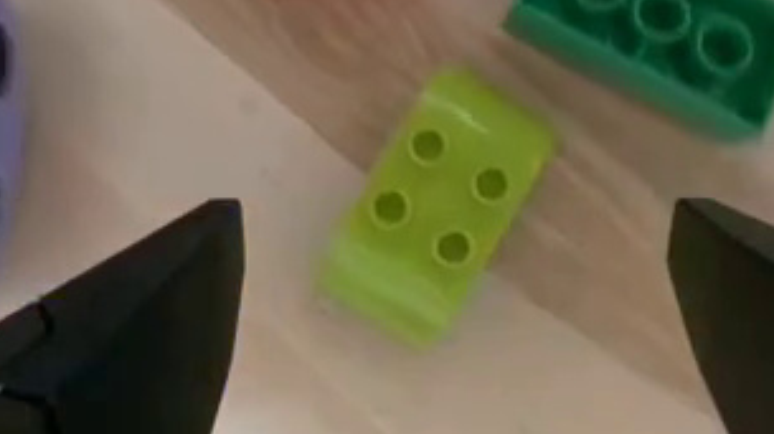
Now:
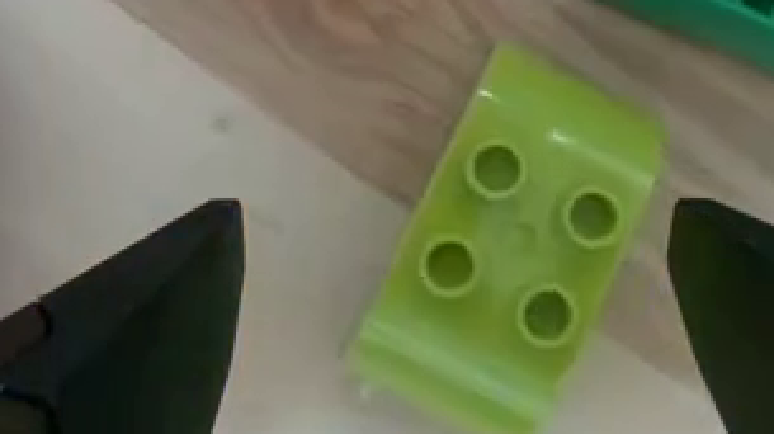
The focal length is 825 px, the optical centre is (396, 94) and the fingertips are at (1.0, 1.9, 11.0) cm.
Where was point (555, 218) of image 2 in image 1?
[466, 183]
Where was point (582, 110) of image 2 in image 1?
[493, 111]
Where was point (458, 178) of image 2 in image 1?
[401, 151]
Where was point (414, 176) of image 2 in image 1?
[373, 149]
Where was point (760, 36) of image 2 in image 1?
[623, 72]
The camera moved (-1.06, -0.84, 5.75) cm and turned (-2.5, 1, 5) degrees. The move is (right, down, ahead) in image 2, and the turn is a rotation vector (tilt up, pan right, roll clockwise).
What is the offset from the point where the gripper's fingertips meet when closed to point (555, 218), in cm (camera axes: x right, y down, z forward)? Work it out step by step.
Same point in image 1: (466, 183)
Lens distortion: small
Corrected for the turn = (466, 183) rotated by (2.5, -1, -5) degrees = (457, 141)
Parallax in x = 457 - 555 = -98 px
Pixels from centre = 457 - 396 = 61 px
Depth = (focal length * move right - pixels from centre * move ahead) / parallax = (825 * (-1.06) - 61 * 5.75) / (-98) = (-874.5 - 350.75) / (-98) = -1225.25 / (-98) = 12.5 cm
Right of the camera = (x - centre x) * depth / focal length = (555 - 396) * 12.5 / 825 = 2.4 cm
Down from the camera = (y - centre y) * depth / focal length = (218 - 94) * 12.5 / 825 = 1.9 cm
Offset = (right, down, depth) - fingertips = (2.4, 1.9, 12.5) - (1.0, 1.9, 11.0) = (1.4, 0.0, 1.5) cm
Between the fingers? maybe
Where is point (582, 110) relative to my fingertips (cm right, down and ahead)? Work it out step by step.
Same point in image 1: (493, 111)
Lens distortion: small
Corrected for the turn = (493, 111) rotated by (2.5, -1, -5) degrees = (478, 67)
Parallax in x = 478 - 582 = -104 px
Pixels from centre = 478 - 396 = 82 px
Depth = (focal length * move right - pixels from centre * move ahead) / parallax = (825 * (-1.06) - 82 * 5.75) / (-104) = (-874.5 - 471.5) / (-104) = -1346 / (-104) = 12.9 cm
Right of the camera = (x - centre x) * depth / focal length = (582 - 396) * 12.9 / 825 = 2.9 cm
Down from the camera = (y - centre y) * depth / focal length = (110 - 94) * 12.9 / 825 = 0.3 cm
Offset = (right, down, depth) - fingertips = (2.9, 0.3, 12.9) - (1.0, 1.9, 11.0) = (1.9, -1.6, 1.9) cm
Between the fingers? no
